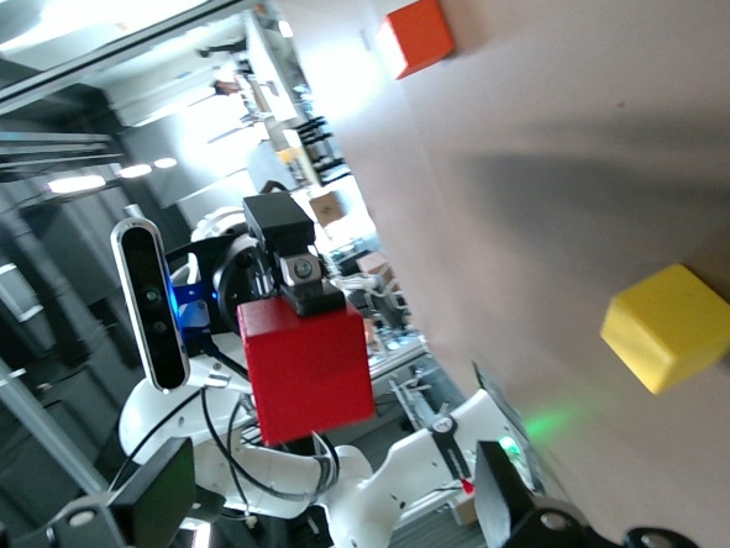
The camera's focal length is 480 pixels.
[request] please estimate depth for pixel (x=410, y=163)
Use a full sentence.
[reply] The estimated depth of pixel (x=410, y=163) from the camera is 733 mm.
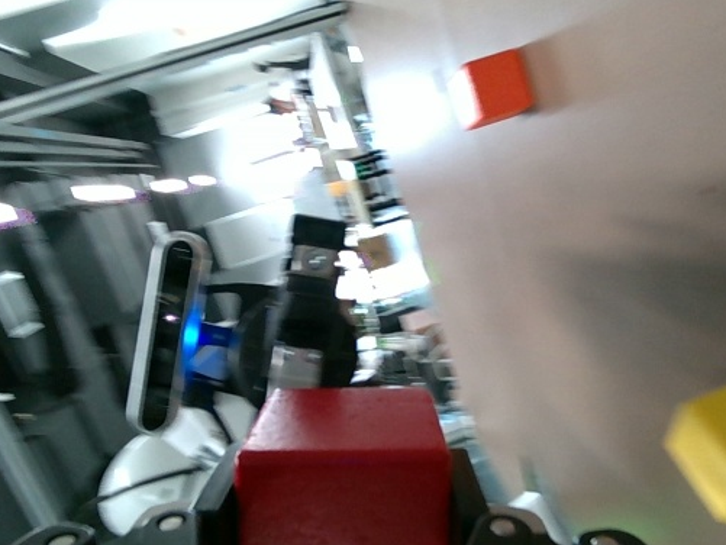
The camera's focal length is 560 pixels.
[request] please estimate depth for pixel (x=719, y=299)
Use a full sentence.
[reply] The estimated depth of pixel (x=719, y=299) from the camera is 296 mm.
